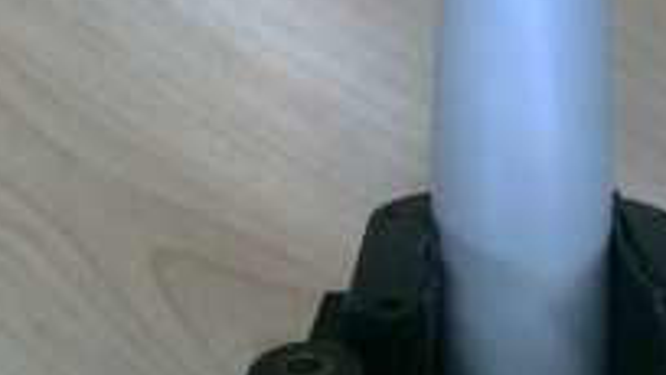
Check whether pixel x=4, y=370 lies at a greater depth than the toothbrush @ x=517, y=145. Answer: yes
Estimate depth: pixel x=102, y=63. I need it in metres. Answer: 0.161 metres
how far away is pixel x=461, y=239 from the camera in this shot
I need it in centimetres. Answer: 9.0 centimetres
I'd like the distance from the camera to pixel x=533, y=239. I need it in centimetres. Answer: 8.6 centimetres
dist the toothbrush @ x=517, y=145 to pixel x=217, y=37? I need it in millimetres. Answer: 89 millimetres
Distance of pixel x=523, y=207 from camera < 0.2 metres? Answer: yes
